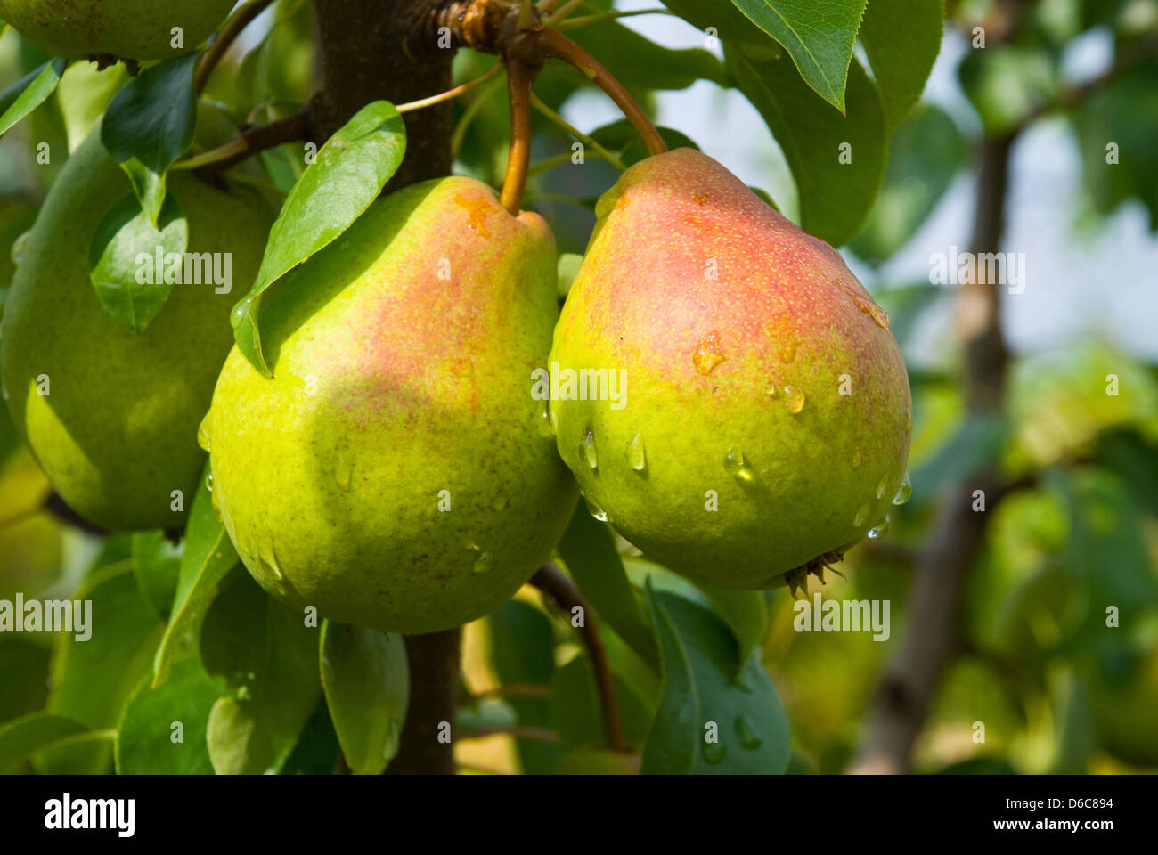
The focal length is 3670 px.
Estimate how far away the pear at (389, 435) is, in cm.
70.0
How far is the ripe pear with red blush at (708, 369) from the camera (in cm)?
68.7
